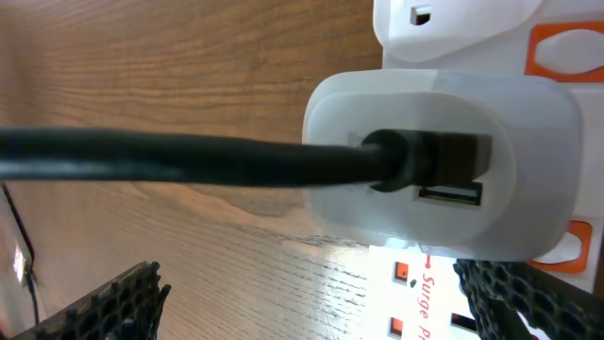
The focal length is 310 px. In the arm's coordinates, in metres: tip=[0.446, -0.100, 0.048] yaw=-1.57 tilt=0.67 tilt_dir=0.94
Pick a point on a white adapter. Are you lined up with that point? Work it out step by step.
White adapter: pixel (502, 221)
Going straight down, the gripper lands at: (369, 236)
Error right in the image ≈ 0.052 m
Error up in the image ≈ 0.025 m
Image right, in the arm's axes = (cos(yaw), sin(yaw)) = (cos(-1.57), sin(-1.57)) = (0.001, -1.000)
Image up, in the arm's axes = (-sin(yaw), cos(yaw)) = (1.000, 0.001)
Move = error right × image right + error up × image up = 0.052 × (0.001, -1.000) + 0.025 × (1.000, 0.001) = (0.025, -0.052) m
Target = tip + move = (0.446, -0.100) + (0.025, -0.052) = (0.471, -0.152) m
Distance to move = √(0.025² + (-0.052)²) = 0.058 m
Lined up (within 0.02 m)? 0.058 ≥ 0.02, so no
